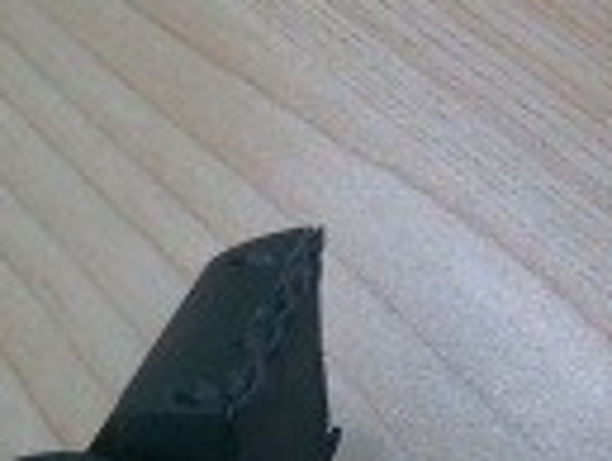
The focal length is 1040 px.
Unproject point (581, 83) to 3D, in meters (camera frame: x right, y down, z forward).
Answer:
(0.037, -0.020, 0.134)

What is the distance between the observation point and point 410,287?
124 millimetres

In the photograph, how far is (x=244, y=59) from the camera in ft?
0.495

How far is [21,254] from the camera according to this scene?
14.1 cm

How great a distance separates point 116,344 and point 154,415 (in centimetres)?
6.3

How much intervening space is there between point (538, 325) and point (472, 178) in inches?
0.90

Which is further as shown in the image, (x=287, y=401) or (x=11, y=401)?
(x=11, y=401)

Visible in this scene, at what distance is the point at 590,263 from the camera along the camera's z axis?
119mm

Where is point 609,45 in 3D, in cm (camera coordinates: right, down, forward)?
(4.1, -2.5, 13.7)

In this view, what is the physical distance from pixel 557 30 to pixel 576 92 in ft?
0.038

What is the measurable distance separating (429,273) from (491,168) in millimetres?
17

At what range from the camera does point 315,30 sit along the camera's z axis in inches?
5.94

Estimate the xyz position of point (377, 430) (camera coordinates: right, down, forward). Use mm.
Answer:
(8, 22, 115)

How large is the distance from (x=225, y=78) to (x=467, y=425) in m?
0.064

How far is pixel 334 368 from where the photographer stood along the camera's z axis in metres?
0.120

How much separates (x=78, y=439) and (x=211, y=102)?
0.164 ft

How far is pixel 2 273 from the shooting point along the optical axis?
0.140 metres

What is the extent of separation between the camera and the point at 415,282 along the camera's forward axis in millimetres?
124

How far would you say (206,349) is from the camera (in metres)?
0.075

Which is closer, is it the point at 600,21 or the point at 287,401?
the point at 287,401
